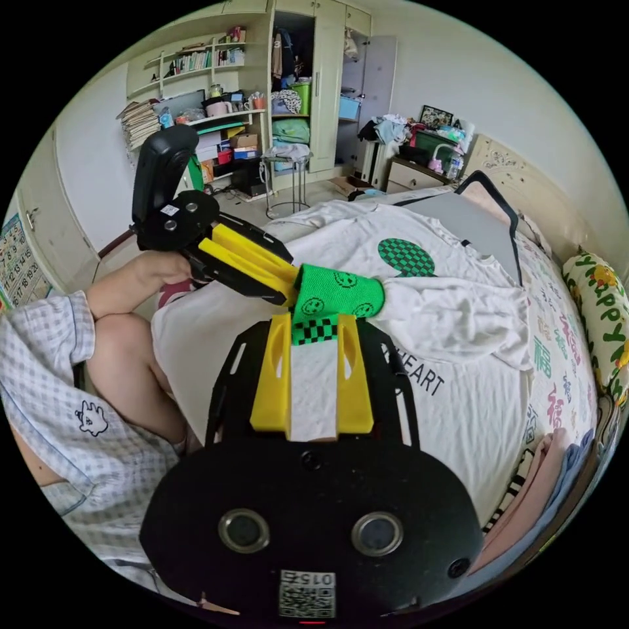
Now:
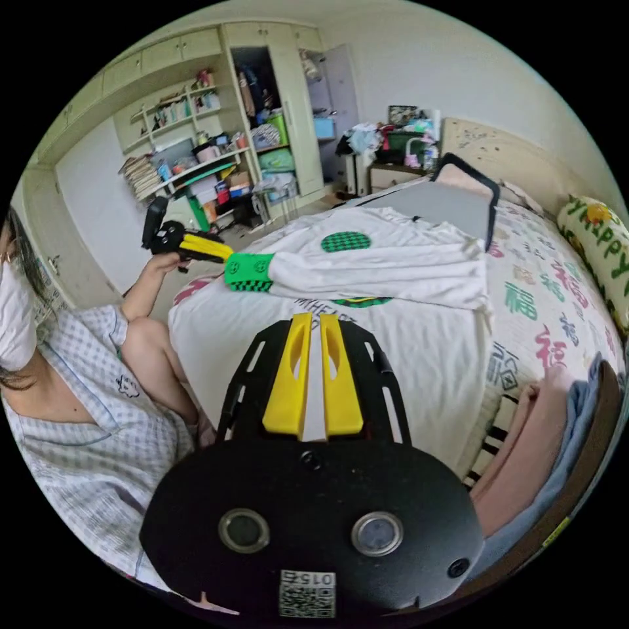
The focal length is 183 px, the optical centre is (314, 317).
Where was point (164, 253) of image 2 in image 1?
moved
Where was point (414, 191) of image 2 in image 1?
[444, 202]
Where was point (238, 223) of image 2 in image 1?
[235, 188]
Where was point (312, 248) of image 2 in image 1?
[370, 254]
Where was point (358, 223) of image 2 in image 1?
[412, 232]
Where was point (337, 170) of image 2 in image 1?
[350, 153]
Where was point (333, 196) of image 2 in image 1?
[343, 179]
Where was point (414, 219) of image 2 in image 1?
[464, 243]
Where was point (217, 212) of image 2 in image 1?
[215, 173]
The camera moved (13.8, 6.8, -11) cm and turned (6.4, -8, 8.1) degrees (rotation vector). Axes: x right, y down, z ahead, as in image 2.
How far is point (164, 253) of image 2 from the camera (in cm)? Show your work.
Match in image 1: it moved, so can't triangulate
Depth ≈ 25.6 cm
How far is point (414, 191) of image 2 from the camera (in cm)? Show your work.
Match in image 1: (444, 202)
Lens distortion: too large to triangulate
Depth ≈ 71.3 cm
